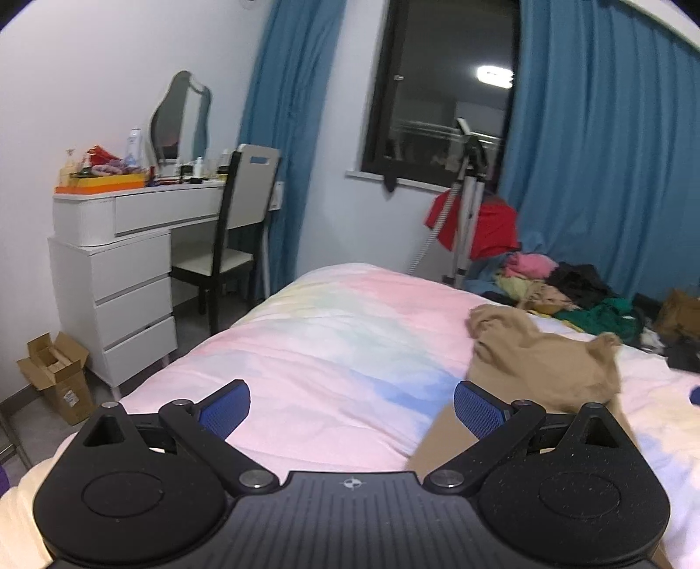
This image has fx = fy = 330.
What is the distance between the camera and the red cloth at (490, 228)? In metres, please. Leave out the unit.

1.27

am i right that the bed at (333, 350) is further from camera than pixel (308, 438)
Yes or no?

yes

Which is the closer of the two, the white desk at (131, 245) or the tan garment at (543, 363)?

tan garment

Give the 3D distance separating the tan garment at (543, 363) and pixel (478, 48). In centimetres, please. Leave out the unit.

188

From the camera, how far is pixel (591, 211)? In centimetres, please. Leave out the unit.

135

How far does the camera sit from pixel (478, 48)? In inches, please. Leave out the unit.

53

